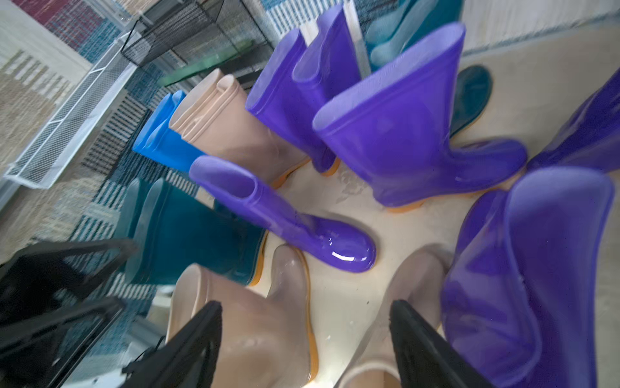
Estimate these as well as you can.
What's the along-axis gap between the gripper tips and the tall purple rain boot at (336, 243)? Answer in centimeters.
26.7 cm.
From where the fingers are now, what move reaches the short beige-pink rain boot at (268, 356)? Give all three directions. Answer in centimeters.
5.5 cm left, 24.1 cm down, 11.4 cm forward.
Left/right offset of the tall purple rain boot at (336, 243) with respect to the end effector? Answer in centimeters.
5.5 cm right.
